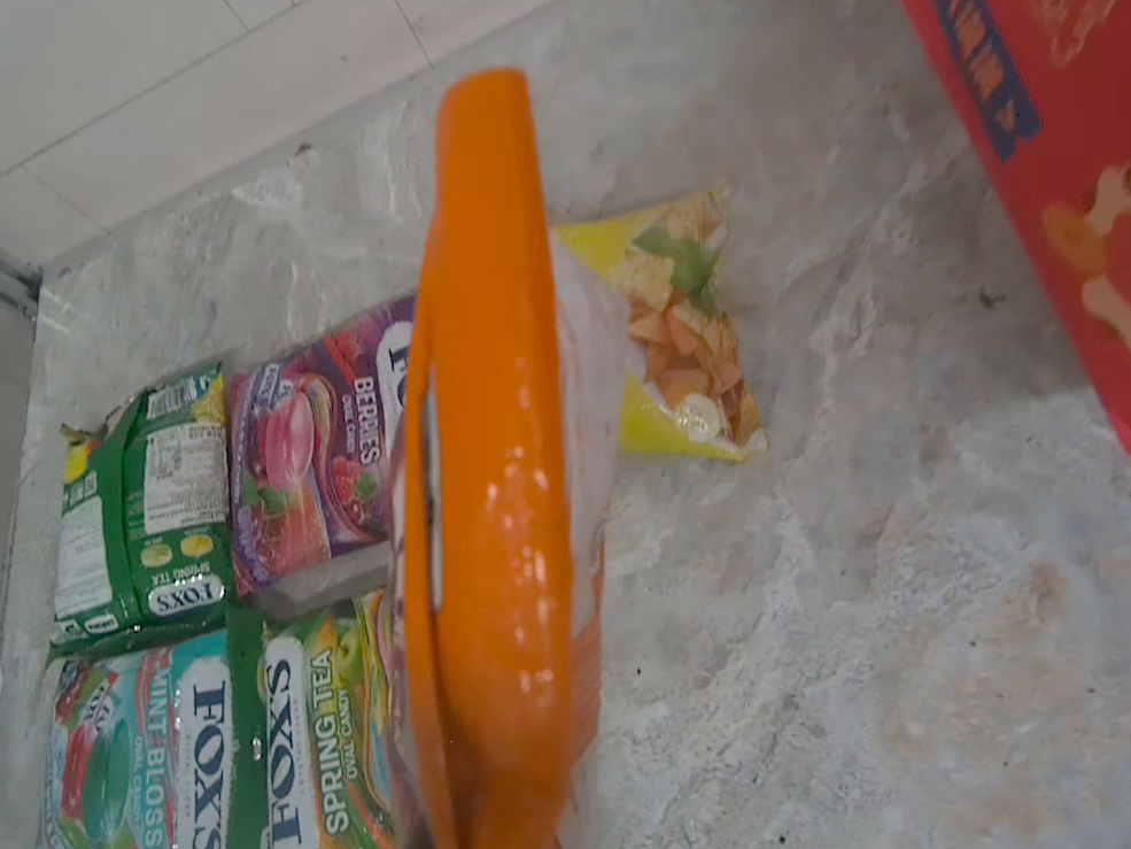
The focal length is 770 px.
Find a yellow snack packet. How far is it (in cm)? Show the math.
Pixel: (652, 251)
Opposite edges: (637, 210), (698, 455)
Apparent size = √((698 − 637)² + (455 − 210)²) = 252 px
Actual size ≈ 11.7 cm
Distance = focal length × actual size ÷ apparent size = 770 × 11.7 ÷ 252 = 35.8 cm
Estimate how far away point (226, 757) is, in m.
0.383
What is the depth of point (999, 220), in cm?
35.2
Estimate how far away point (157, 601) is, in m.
0.448
